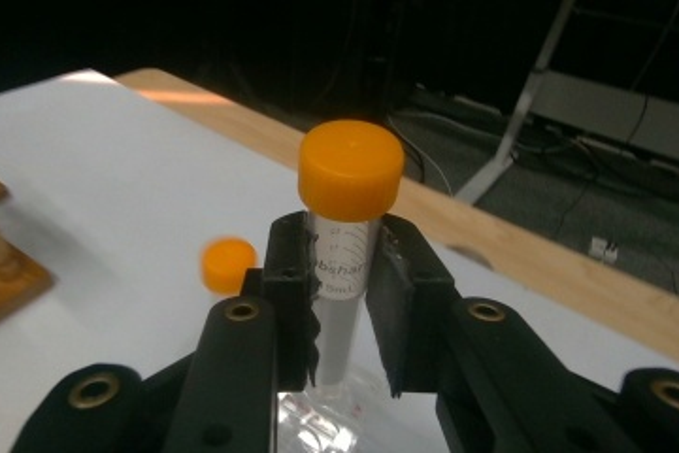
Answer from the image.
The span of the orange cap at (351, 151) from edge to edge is 16 millimeters.
